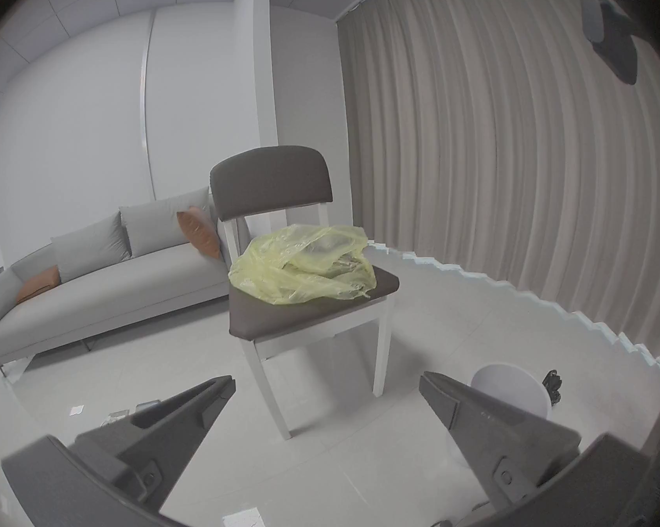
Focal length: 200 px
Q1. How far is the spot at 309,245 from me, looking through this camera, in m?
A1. Approximately 0.379 meters.

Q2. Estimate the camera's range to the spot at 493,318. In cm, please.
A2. Roughly 90.3 centimeters.

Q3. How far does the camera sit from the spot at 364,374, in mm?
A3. Estimated at 698 millimeters.

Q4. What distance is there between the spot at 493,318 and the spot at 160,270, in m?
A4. I get 1.822 meters.

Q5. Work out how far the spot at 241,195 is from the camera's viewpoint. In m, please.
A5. The spot at 241,195 sits about 0.580 meters away.

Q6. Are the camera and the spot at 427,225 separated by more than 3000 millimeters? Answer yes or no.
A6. No.

